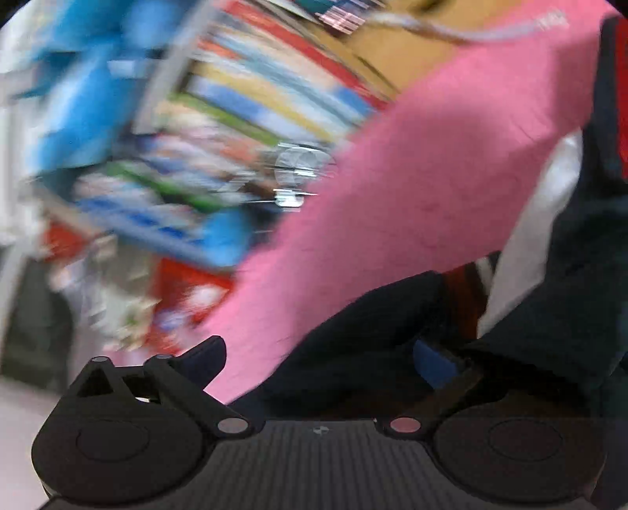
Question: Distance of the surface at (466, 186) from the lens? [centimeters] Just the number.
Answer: 21.4

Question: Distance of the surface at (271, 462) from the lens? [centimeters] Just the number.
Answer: 4.5

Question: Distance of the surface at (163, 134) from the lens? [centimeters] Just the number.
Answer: 28.7

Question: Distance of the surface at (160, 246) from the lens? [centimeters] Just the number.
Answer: 38.8

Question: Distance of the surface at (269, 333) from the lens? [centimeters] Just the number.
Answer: 35.6

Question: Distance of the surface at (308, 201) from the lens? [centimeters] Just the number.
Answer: 36.1

